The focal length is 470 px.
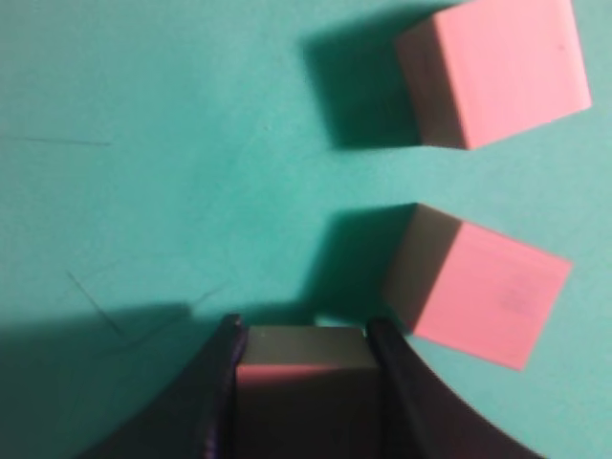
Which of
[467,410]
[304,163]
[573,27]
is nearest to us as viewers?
[467,410]

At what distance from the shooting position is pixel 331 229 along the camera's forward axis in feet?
0.444

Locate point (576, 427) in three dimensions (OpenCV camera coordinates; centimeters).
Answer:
(8.9, 7.2, 15.7)

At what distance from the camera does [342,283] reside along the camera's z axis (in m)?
0.139

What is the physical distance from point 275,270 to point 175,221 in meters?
0.031

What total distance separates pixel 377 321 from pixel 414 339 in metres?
0.037

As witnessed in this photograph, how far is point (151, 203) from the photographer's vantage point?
129 mm

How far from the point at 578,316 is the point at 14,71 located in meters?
0.176

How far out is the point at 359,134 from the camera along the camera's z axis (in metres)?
0.131

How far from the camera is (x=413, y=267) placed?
0.125 metres

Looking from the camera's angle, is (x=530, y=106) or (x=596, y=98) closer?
(x=530, y=106)

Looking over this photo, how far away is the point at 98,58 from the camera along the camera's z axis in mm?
121

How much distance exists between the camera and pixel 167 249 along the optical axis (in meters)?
0.131

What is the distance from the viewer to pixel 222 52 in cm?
12.3

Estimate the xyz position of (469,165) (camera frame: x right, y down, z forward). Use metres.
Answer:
(0.047, -0.013, 0.136)

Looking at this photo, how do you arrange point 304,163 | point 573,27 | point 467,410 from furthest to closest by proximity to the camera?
1. point 304,163
2. point 573,27
3. point 467,410

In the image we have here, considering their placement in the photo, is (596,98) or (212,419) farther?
(596,98)

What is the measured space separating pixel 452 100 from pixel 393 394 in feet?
0.207

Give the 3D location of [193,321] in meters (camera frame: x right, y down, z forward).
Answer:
(-0.033, 0.032, 0.136)

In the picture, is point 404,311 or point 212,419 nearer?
point 212,419

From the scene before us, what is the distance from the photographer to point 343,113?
0.129 m

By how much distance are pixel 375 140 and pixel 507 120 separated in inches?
1.46

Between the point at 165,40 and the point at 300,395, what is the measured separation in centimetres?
9.2
